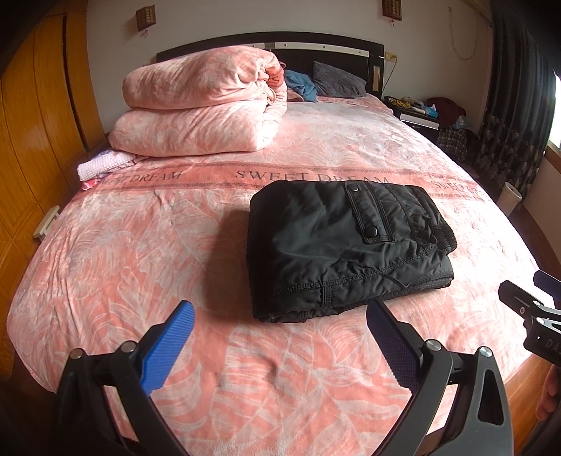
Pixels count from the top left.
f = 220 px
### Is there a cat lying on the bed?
No, there is no cat on the bed.

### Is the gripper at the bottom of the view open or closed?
It is open.

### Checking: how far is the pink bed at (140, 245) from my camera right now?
14.8 in or so.

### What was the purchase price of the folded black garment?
The price of the garment cannot be determined from the photo.

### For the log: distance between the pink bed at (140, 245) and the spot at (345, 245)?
Roughly 15.3 in.

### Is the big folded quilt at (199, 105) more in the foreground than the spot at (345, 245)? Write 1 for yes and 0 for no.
0

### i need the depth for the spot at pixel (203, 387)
Somewhere near 8.4 in.

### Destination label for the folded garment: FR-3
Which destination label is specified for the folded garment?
FR-3

